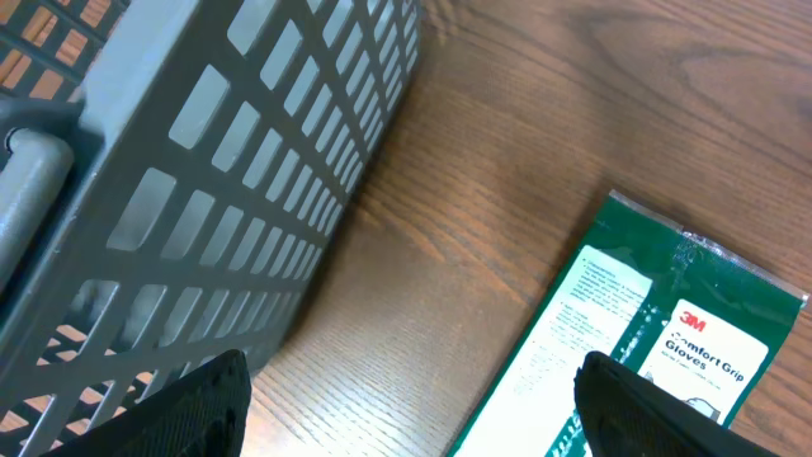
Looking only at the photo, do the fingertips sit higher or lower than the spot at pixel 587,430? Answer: Higher.
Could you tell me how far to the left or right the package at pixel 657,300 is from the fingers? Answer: 17.0 centimeters to the right.
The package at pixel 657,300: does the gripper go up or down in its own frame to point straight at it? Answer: Down.
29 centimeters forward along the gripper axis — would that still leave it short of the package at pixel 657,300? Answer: No.
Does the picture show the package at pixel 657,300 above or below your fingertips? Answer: Above.
